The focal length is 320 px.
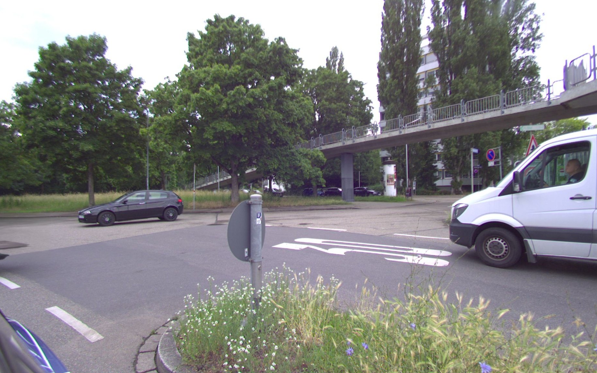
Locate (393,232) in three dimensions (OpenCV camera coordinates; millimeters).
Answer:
(2975, 1399, 10191)

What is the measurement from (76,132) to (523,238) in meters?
25.7

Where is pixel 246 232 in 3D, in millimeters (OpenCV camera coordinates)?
(-1678, 1449, 10440)

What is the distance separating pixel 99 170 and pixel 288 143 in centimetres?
1620

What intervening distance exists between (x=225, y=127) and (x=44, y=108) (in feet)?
39.3

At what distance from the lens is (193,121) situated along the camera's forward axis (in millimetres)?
20276

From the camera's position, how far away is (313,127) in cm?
4020

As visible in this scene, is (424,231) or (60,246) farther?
(424,231)

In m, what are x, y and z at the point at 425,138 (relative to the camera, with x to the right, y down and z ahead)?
(9.25, -3.41, 23.64)

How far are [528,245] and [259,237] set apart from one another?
6283mm

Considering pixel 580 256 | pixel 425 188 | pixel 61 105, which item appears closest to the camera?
pixel 580 256

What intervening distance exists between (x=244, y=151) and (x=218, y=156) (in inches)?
82.2

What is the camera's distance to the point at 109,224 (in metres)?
13.1

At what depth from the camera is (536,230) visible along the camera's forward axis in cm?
533

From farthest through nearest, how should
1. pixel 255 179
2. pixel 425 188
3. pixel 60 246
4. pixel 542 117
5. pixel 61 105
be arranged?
pixel 425 188 > pixel 255 179 > pixel 61 105 > pixel 542 117 > pixel 60 246

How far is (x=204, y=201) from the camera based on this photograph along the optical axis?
27.4 metres

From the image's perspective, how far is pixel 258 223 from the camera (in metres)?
13.2

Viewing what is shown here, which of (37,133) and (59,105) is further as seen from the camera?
(59,105)

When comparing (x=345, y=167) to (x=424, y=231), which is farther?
(x=345, y=167)

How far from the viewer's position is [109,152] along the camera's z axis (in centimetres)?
2306

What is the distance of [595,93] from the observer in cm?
986

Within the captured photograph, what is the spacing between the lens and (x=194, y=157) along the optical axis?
25.7 m

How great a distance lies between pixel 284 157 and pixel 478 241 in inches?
749
